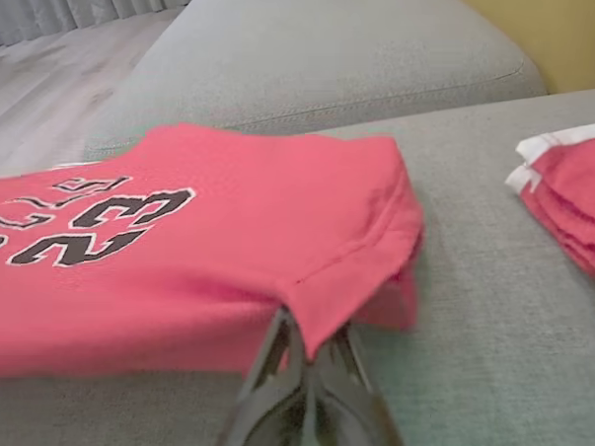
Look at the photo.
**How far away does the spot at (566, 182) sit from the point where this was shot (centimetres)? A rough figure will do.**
21 cm.

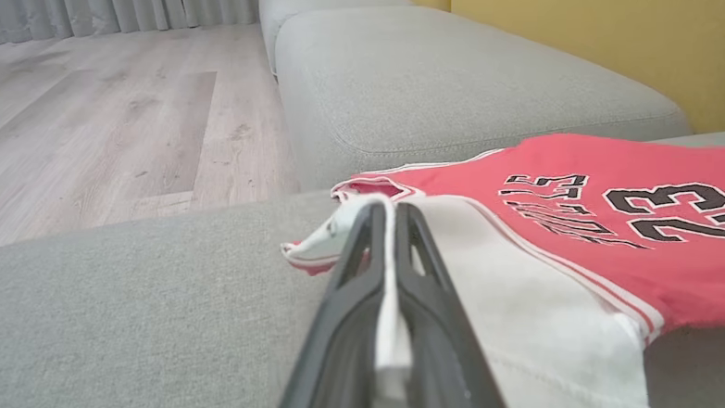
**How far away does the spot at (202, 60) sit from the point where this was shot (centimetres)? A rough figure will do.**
236 cm.

